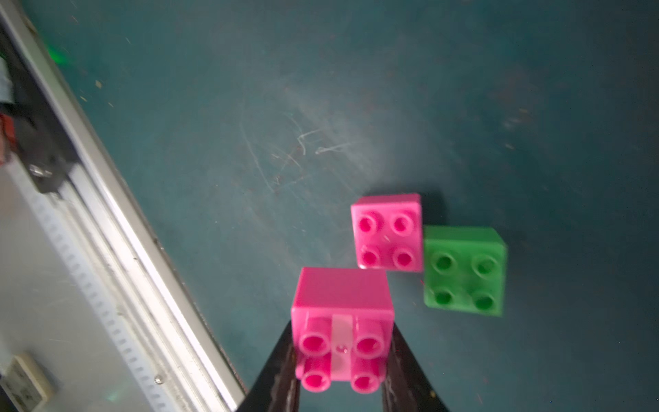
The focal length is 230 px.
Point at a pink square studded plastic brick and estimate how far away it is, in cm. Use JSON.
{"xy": [342, 311], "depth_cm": 7.3}
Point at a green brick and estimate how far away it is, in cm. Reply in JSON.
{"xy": [465, 253], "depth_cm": 10.2}
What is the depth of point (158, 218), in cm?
19.3
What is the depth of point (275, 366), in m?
0.07
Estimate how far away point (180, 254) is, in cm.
19.4
